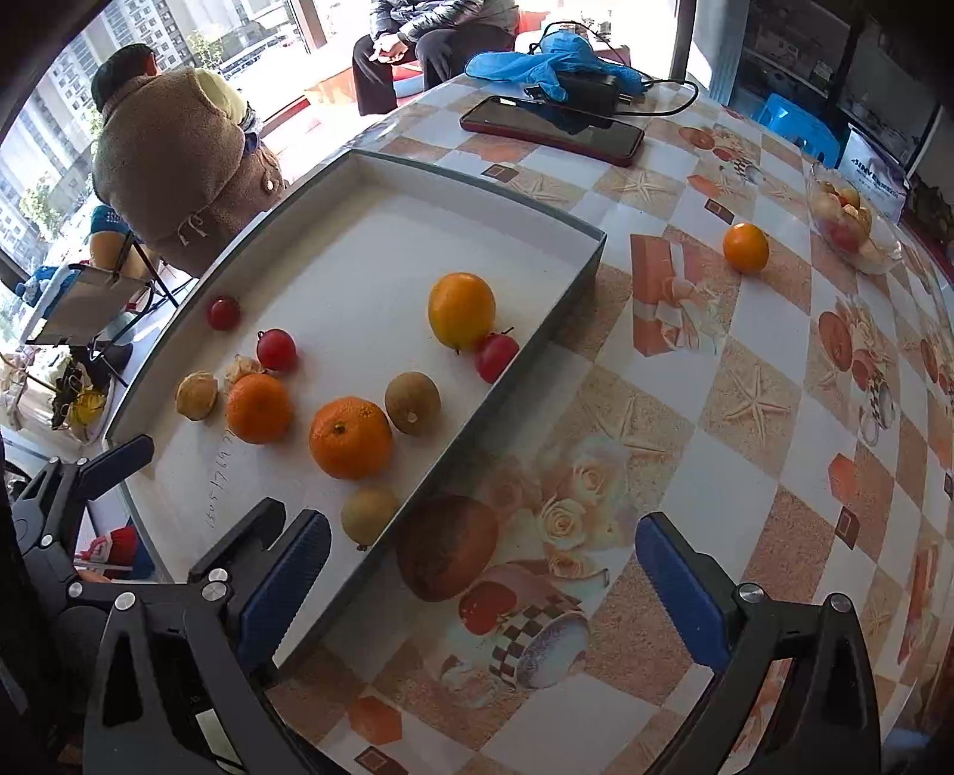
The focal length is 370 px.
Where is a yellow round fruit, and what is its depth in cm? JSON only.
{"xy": [462, 307], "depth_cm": 16.3}
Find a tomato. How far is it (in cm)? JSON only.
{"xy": [498, 348], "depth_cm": 16.5}
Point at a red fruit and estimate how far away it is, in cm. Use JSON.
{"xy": [276, 353], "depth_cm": 17.7}
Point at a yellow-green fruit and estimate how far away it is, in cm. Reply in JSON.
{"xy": [369, 510], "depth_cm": 14.1}
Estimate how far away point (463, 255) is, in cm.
20.8
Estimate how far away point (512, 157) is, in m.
0.246
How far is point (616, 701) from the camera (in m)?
0.122
